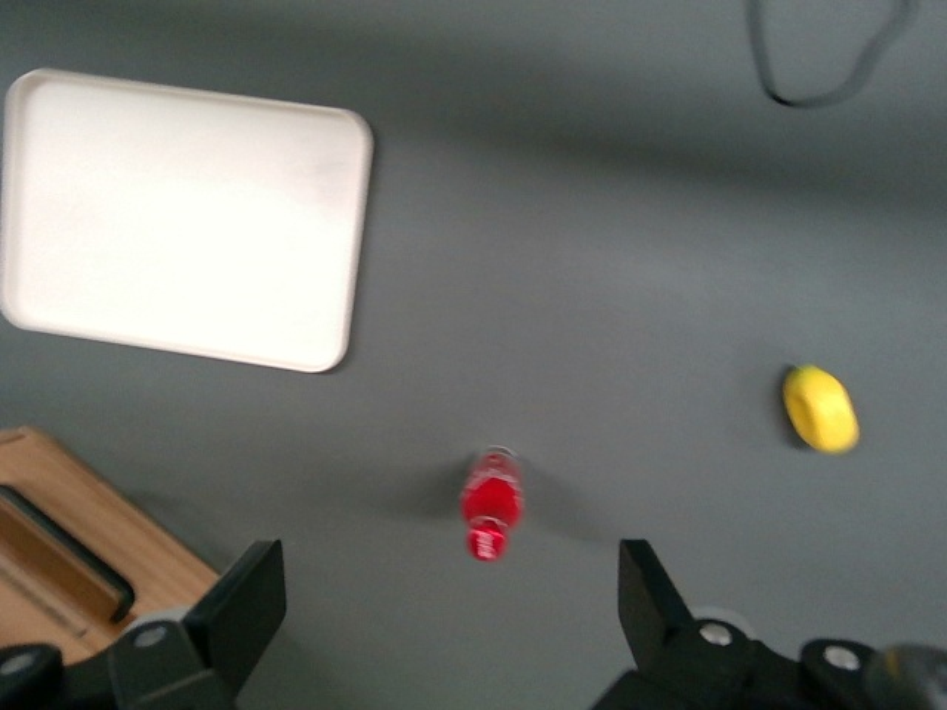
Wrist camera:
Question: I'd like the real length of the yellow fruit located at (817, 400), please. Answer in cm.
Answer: 8.7 cm

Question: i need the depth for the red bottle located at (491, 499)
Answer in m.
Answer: 0.473 m

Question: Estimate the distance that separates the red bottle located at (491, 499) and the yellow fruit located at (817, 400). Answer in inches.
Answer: 12.8 in

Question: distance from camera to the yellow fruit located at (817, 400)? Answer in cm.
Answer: 53.6 cm

